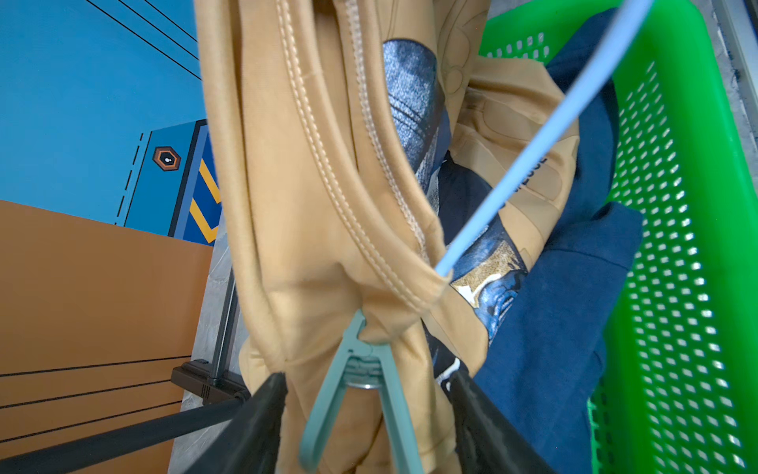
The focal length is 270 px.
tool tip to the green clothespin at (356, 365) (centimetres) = 1.1
